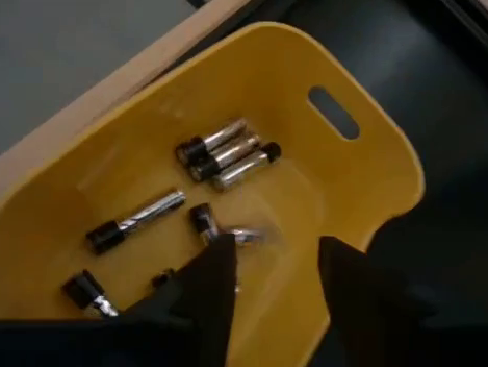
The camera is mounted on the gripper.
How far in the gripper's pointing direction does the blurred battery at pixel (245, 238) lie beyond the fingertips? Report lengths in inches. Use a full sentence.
Looking down the gripper's axis, the fingertips are behind the blurred battery at pixel (245, 238) by 2.0 in.
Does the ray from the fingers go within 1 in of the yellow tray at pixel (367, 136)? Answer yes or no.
No
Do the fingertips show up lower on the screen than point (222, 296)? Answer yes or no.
No.
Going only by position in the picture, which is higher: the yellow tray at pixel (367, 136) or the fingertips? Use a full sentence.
In the picture, the yellow tray at pixel (367, 136) appears higher than the fingertips.
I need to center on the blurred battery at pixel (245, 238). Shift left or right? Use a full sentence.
Aligning the TCP with the blurred battery at pixel (245, 238) requires a shift to the left.
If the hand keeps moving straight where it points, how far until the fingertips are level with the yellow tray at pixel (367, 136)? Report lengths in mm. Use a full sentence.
Depth-wise, along the approach, the yellow tray at pixel (367, 136) lies in front of the fingers by 62 mm.
